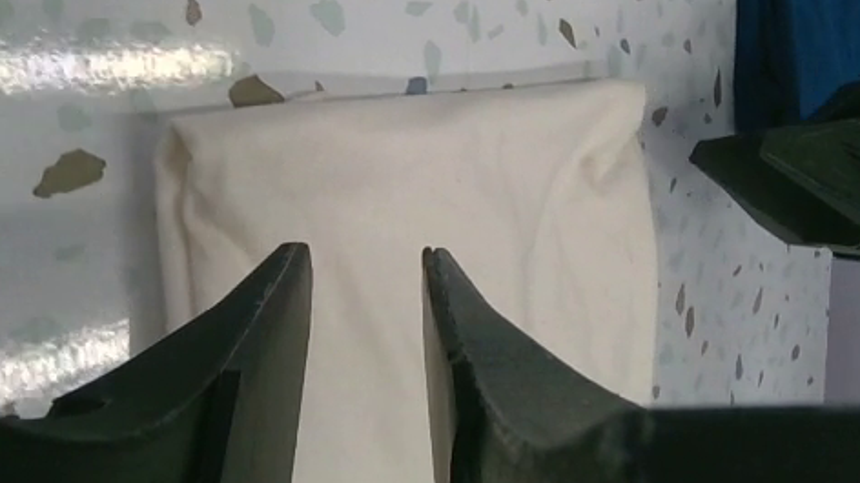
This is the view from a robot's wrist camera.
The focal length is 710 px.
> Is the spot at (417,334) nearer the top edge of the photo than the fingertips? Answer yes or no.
no
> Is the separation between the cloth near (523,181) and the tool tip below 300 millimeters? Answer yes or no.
yes
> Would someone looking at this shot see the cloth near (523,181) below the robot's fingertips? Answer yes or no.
no
